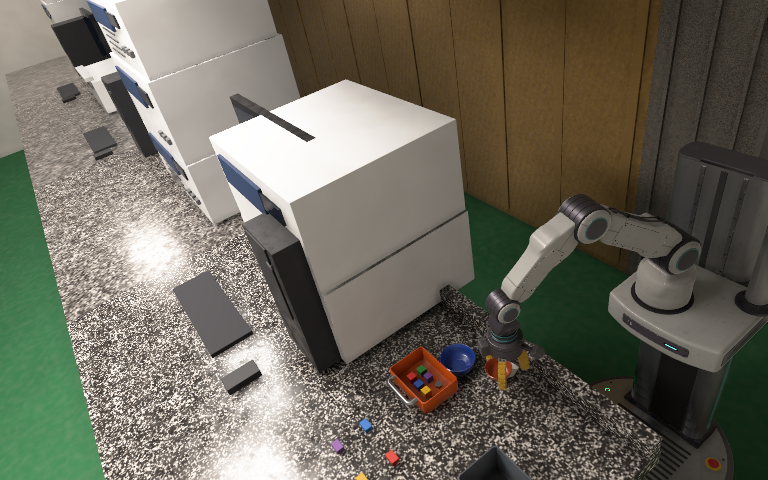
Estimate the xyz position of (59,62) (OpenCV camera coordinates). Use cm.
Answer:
(-359.0, -196.4, 569.4)

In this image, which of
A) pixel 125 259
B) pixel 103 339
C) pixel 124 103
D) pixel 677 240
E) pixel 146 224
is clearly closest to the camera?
pixel 677 240

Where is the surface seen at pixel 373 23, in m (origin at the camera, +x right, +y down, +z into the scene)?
(-0.076, -1.577, 3.749)

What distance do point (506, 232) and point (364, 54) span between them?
184.8cm

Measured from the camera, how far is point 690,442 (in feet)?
6.02

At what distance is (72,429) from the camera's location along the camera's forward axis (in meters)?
2.72

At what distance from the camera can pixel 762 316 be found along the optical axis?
4.222 ft

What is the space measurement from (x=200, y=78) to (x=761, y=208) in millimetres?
1908

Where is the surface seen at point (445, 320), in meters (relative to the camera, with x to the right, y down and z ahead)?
(0.194, 0.254, 1.622)

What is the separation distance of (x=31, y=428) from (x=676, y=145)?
11.599ft

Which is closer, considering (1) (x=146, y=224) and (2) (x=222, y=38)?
(2) (x=222, y=38)

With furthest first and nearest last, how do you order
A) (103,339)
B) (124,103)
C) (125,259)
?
(124,103) → (125,259) → (103,339)

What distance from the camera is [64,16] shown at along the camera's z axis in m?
4.93

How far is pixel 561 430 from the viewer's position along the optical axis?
1266 millimetres

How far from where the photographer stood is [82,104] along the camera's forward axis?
4.24m

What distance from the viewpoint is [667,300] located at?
1.33 metres

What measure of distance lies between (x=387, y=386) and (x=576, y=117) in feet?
6.11

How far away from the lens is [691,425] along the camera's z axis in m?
1.80

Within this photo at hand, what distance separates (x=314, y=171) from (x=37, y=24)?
6466 mm

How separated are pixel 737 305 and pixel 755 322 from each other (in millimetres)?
57

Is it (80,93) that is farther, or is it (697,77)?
(80,93)

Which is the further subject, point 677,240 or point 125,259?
point 125,259

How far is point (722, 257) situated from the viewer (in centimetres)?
139.1
